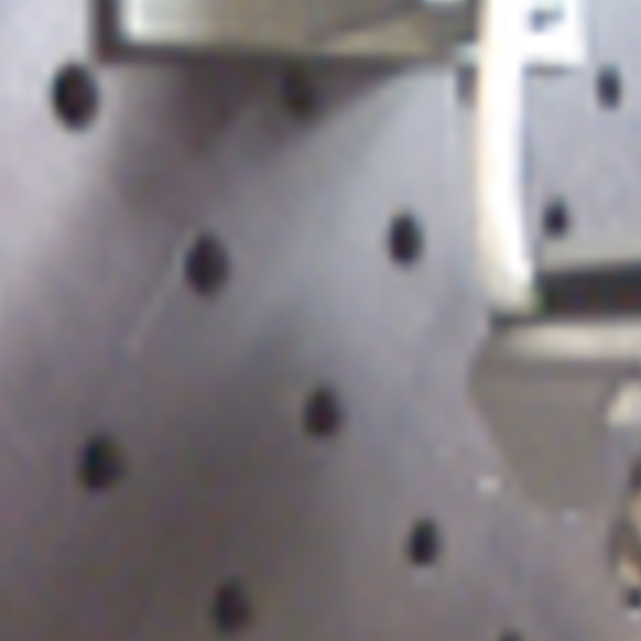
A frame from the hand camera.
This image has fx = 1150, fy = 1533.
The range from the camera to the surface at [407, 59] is 6.7 inches.
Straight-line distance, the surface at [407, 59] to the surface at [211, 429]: 2.1 inches.
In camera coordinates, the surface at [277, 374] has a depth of 6.1 inches.
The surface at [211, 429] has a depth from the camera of 5.8 inches.
